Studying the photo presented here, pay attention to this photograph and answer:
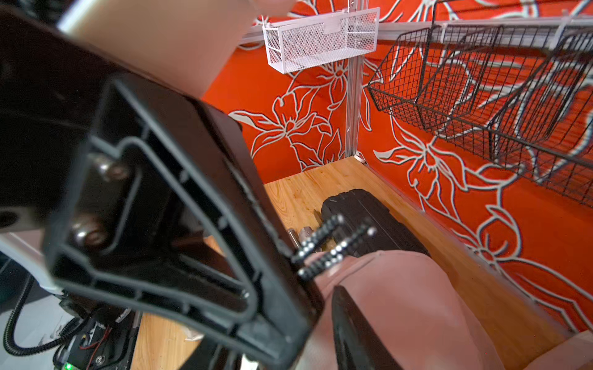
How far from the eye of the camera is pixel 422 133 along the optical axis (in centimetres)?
53.0

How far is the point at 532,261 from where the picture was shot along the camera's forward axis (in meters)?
0.377

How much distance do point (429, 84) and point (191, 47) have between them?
0.542m

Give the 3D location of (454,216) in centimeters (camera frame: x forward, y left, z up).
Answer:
(50.1, -39.6, -8.1)

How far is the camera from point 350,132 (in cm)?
80.5

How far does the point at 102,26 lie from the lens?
68 mm

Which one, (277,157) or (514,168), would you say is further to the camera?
(277,157)

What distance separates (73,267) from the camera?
6.4cm

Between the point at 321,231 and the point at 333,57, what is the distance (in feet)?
1.801

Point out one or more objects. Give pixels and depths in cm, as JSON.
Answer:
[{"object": "black ribbed case", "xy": [368, 218], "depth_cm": 48.3}]

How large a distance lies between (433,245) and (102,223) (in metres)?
0.588

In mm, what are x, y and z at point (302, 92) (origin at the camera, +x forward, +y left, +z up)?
(684, -41, 273)

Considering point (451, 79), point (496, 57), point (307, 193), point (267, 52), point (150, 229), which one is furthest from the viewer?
point (307, 193)

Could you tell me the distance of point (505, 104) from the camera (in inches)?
13.94

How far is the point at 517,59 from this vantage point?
32.3 cm

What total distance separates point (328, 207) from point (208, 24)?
478mm

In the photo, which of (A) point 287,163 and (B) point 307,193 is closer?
(B) point 307,193

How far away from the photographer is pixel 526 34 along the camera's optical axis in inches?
11.28
